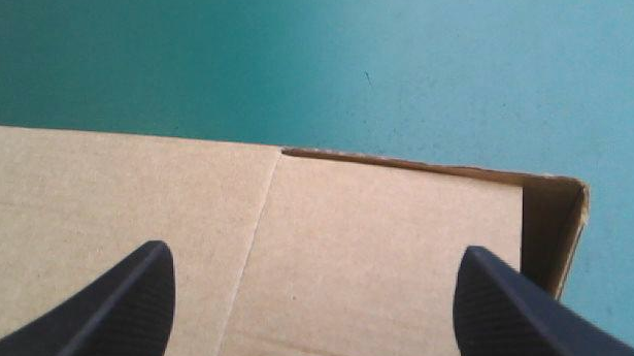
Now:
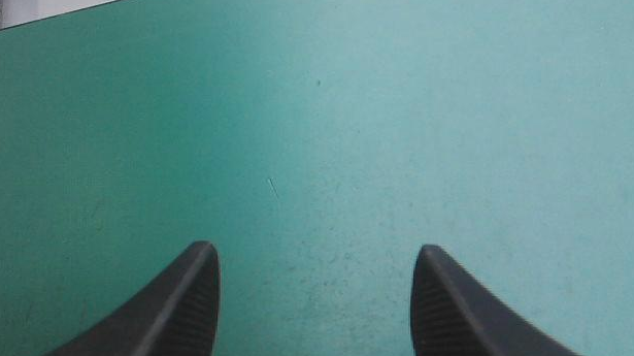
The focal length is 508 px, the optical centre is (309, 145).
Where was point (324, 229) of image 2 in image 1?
[415, 120]
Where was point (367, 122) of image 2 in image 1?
[468, 27]
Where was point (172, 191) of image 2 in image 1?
[272, 77]
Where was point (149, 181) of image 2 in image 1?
[252, 67]
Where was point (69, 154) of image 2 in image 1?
[179, 39]
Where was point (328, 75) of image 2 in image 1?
out of view
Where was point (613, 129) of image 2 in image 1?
out of view
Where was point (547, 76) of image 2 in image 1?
out of view
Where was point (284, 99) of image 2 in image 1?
[386, 2]
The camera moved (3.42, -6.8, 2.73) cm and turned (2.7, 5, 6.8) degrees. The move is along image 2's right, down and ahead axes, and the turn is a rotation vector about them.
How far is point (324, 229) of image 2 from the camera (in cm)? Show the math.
Match in image 1: (415, 120)
Lens distortion: small
Corrected for the turn = (415, 120) rotated by (-2.7, -5, -6.8) degrees = (367, 135)
Disparity in y = 135 - 229 = -94 px
Pixels from centre = 135 - 145 = -10 px
Depth = (focal length * move down - pixels from centre * move ahead) / disparity = (508 * (-6.8) - (-10) * 2.73) / (-94) = (-3454.4 - (-27.3)) / (-94) = -3427.1 / (-94) = 36.5 cm
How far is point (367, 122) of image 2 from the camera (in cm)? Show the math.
Match in image 1: (468, 27)
Lens distortion: small
Corrected for the turn = (468, 27) rotated by (-2.7, -5, -6.8) degrees = (406, 39)
Disparity in y = 39 - 122 = -83 px
Pixels from centre = 39 - 145 = -106 px
Depth = (focal length * move down - pixels from centre * move ahead) / disparity = (508 * (-6.8) - (-106) * 2.73) / (-83) = (-3454.4 - (-289.38)) / (-83) = -3165.02 / (-83) = 38.1 cm
